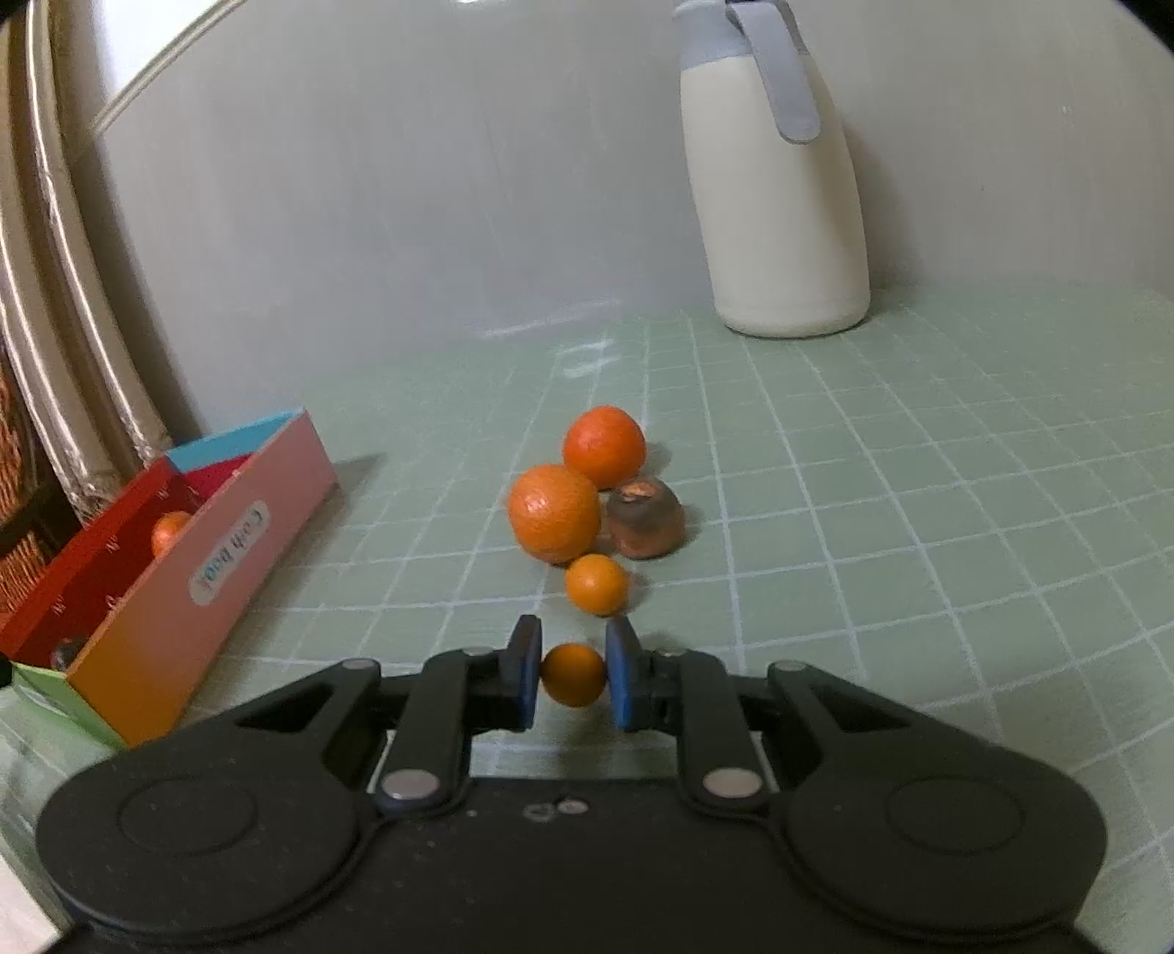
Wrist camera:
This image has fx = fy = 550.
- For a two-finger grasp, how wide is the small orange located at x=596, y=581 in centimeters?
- 2.1 cm
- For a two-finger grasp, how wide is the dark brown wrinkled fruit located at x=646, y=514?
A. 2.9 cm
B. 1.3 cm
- A
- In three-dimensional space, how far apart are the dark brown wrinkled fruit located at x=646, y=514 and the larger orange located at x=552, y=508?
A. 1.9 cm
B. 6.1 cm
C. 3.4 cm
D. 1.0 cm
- C
